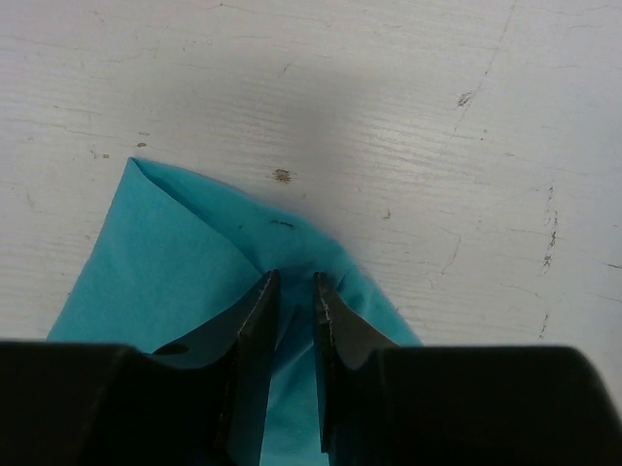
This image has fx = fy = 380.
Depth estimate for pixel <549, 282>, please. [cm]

15.6 cm from the camera.

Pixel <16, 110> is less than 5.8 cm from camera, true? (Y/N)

N.

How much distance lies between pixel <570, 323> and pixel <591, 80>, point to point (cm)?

About 9.8 cm apart.

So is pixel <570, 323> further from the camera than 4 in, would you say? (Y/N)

Y.

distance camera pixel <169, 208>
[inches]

It's about 5.7 in away.

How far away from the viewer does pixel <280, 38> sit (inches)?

That's 5.3 in.

